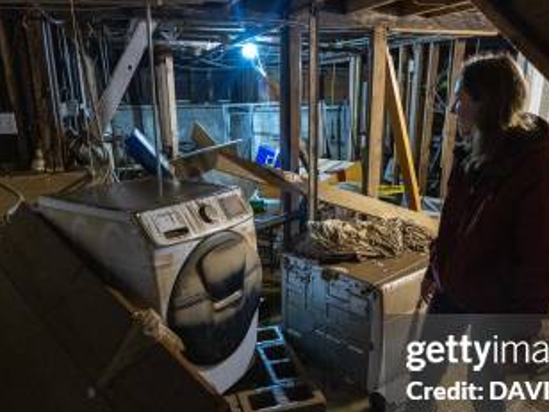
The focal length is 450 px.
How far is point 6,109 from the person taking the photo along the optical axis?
329 centimetres

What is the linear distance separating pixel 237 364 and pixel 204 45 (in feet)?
14.0

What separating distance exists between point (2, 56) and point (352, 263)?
265 cm

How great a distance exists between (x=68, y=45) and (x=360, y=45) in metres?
3.34

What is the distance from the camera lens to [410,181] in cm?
398

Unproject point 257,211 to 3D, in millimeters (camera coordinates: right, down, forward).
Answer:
(-174, 79, 4900)

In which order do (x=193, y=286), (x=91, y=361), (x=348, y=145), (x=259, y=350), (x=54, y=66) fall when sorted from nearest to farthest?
(x=91, y=361) < (x=193, y=286) < (x=259, y=350) < (x=54, y=66) < (x=348, y=145)

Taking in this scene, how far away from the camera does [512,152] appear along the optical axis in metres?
1.50

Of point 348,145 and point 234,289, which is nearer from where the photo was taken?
point 234,289

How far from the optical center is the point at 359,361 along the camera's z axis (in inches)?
96.7

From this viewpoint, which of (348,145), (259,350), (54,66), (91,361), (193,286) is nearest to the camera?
(91,361)

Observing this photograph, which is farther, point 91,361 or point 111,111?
point 111,111

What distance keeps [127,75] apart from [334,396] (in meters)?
2.57

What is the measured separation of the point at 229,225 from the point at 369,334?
976mm

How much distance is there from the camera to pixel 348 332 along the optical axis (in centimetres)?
246

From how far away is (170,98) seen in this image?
17.4 ft

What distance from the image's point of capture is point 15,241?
2.07 metres

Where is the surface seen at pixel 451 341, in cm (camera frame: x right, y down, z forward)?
(80, 62, 197)

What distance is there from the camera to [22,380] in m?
1.70

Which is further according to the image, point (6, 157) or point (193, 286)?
point (6, 157)

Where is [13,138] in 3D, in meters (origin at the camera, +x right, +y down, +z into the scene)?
(-1.85, -0.46, 3.35)

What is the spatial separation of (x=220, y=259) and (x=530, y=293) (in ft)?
3.94

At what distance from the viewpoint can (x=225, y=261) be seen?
1998 millimetres
